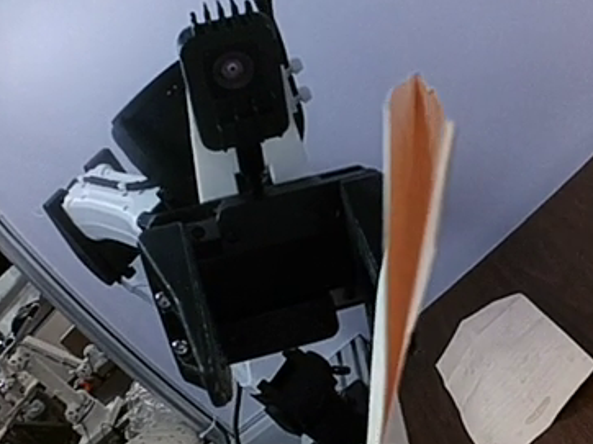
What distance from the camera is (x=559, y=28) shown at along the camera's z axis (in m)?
0.720

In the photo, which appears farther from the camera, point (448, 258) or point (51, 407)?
point (51, 407)

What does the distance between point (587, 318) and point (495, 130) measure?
0.348 metres

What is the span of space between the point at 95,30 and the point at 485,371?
0.658 m

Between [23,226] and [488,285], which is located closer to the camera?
[488,285]

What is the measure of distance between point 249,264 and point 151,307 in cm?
64.3

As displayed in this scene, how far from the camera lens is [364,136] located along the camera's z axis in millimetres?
762

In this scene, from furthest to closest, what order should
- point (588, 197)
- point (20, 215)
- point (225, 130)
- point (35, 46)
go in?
point (20, 215) > point (35, 46) > point (588, 197) > point (225, 130)

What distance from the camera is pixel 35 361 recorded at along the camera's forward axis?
1.320 metres

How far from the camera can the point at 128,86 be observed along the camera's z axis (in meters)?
0.734

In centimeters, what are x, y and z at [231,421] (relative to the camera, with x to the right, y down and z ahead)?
(-11.3, 33.6, 89.5)

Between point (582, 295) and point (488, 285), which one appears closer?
point (582, 295)

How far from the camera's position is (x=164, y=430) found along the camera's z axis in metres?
0.902

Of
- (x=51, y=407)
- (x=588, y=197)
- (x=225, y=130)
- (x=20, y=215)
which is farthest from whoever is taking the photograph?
(x=51, y=407)

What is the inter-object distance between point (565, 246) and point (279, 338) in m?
0.506

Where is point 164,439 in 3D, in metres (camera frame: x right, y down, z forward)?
(-0.229, 0.369, 0.882)

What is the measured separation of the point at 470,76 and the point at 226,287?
0.622 metres

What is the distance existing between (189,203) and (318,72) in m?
0.484

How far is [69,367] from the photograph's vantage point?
1.359m

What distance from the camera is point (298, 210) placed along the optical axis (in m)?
0.222

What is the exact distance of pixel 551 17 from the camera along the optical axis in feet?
2.342

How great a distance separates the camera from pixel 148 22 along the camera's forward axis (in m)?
0.710

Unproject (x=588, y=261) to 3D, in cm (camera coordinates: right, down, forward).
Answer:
(32.6, 4.9, 56.4)
